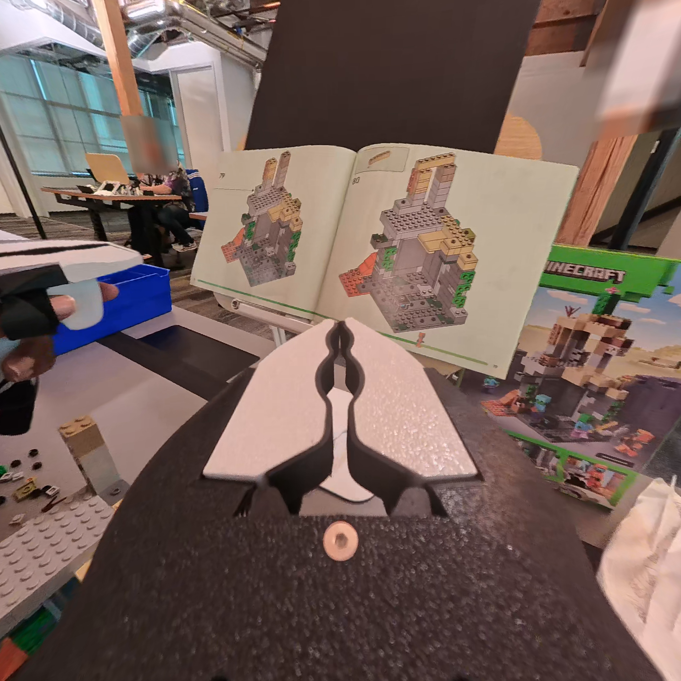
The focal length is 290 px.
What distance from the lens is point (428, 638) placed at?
0.130ft

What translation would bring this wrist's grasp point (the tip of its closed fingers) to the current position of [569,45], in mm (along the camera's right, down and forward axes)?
(2704, -3474, 3230)

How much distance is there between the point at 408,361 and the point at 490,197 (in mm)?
212

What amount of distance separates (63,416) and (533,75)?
533.2cm

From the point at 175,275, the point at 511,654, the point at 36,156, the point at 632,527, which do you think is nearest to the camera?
the point at 511,654

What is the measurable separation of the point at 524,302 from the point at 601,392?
0.15 metres

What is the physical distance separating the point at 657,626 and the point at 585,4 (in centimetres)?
549.7

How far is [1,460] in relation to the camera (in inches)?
13.03

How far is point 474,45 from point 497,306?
0.756 feet

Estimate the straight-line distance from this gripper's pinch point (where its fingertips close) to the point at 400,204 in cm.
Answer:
16.4

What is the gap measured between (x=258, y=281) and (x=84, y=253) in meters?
0.15

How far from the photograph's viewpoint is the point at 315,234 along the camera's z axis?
29.4 cm

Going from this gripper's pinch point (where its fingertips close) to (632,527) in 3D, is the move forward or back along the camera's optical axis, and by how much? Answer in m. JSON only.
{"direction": "forward", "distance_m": 0.139}

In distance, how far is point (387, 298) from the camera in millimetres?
256

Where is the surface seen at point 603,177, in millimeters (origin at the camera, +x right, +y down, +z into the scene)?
(1710, -1061, 1861)

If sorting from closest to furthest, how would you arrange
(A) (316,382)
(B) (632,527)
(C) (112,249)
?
(A) (316,382)
(C) (112,249)
(B) (632,527)

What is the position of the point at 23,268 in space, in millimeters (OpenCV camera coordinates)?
(-197, -45, 178)

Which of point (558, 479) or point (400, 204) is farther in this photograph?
point (558, 479)

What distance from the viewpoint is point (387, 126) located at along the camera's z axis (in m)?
0.28

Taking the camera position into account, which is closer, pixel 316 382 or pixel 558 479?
pixel 316 382

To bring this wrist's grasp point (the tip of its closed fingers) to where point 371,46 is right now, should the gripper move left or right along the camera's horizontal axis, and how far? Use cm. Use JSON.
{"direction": "right", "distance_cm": 3.1}

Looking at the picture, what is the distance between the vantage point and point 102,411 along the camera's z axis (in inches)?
16.01

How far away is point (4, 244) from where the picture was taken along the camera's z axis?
208 mm

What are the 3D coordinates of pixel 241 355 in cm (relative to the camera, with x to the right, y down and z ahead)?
(-19.2, 3.0, 55.6)

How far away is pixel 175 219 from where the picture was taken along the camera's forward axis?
3.37 meters

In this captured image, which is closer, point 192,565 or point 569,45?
point 192,565

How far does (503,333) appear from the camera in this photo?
0.787ft
